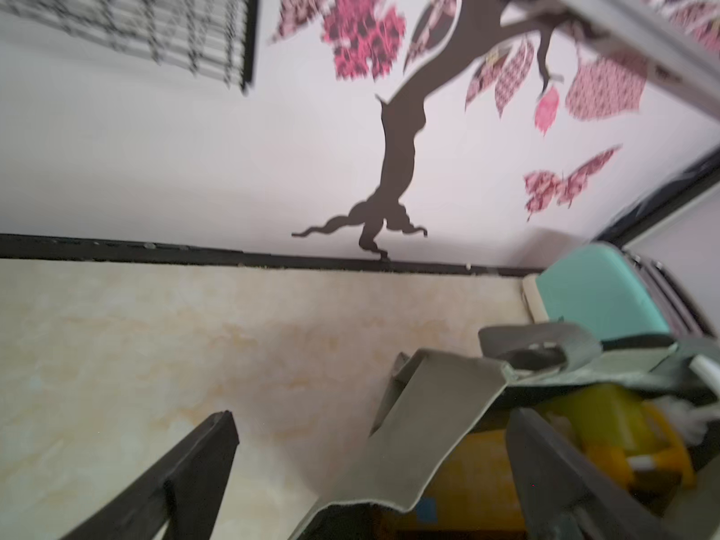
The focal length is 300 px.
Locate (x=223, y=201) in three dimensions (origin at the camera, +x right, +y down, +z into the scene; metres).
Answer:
(-0.180, -0.086, 0.405)

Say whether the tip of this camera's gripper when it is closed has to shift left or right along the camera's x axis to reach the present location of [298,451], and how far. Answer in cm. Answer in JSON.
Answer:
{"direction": "left", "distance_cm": 7.2}

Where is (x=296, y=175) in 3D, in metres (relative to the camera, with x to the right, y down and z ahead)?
(-0.084, -0.119, 0.401)

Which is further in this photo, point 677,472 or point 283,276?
point 283,276

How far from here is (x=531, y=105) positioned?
396 mm

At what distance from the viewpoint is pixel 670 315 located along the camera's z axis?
1.469ft

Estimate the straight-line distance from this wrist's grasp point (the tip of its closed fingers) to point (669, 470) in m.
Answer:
0.28

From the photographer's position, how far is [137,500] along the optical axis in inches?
2.48

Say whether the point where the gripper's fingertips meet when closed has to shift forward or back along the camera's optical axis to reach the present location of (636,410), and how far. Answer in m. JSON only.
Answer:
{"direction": "forward", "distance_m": 0.160}

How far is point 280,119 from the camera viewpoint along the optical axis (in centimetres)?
33.6

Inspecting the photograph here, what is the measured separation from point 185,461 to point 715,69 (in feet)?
2.06

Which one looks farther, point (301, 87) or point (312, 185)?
point (312, 185)

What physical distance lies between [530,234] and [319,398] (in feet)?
1.85

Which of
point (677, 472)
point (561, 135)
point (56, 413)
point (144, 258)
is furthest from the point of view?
point (561, 135)

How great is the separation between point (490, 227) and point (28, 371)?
2.243 feet

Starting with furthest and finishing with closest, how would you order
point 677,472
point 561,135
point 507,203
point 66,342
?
point 507,203 → point 561,135 → point 66,342 → point 677,472

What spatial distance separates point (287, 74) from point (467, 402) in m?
0.32

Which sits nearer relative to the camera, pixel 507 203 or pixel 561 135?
pixel 561 135

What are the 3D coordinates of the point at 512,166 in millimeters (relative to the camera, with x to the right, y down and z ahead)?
(253, -161, 486)

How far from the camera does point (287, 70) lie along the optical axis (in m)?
0.30

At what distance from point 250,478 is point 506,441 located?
312mm

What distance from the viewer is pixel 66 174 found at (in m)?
0.33

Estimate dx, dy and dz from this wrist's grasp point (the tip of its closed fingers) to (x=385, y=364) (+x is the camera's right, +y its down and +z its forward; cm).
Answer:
(3.5, 8.2, 35.0)

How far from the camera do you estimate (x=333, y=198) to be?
0.45 metres

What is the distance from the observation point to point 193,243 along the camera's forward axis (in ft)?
1.47

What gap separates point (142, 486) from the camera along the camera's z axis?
0.07 metres

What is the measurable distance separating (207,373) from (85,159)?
24.9cm
